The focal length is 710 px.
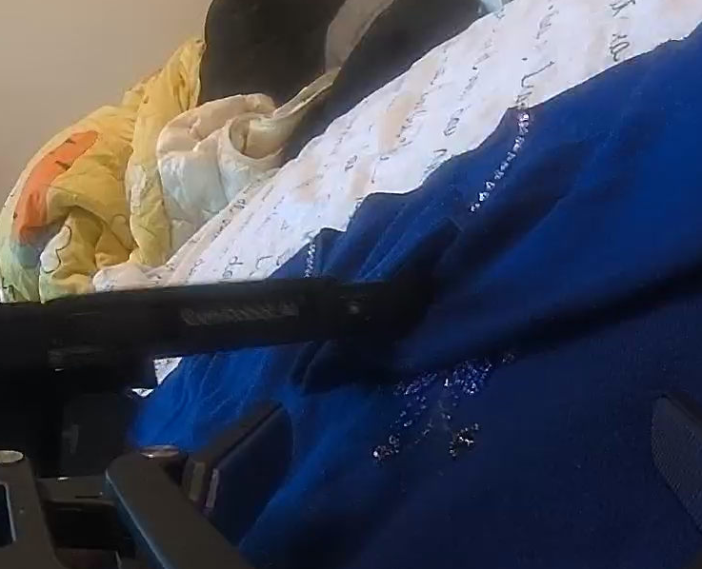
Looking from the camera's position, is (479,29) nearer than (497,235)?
No

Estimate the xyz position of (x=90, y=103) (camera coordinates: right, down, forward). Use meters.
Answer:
(-0.903, -0.595, 2.261)

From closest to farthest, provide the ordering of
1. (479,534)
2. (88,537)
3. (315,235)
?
(88,537) → (479,534) → (315,235)

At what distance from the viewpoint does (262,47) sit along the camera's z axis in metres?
1.046

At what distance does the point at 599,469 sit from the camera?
0.147m

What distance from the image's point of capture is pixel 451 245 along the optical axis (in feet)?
0.863

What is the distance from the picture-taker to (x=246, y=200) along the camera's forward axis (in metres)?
0.833

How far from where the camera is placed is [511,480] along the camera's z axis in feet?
0.546

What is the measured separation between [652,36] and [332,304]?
0.214 m

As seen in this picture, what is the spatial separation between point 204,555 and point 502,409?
0.428ft

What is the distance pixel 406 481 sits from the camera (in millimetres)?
200

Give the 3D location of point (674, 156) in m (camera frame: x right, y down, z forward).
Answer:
(0.093, -0.037, 0.189)

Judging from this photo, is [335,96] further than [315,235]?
Yes

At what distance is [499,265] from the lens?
0.231 metres

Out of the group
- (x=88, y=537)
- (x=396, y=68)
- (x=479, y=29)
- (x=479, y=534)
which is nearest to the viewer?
(x=88, y=537)

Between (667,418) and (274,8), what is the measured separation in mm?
1055

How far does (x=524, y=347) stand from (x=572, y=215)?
0.047m

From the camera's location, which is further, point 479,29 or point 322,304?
point 479,29

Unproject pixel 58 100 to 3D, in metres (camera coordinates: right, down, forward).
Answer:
(-1.024, -0.607, 2.247)

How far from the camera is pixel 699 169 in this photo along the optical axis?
0.176 metres

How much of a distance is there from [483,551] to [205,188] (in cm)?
82.5

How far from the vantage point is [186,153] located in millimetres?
918

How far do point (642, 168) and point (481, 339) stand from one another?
2.82 inches
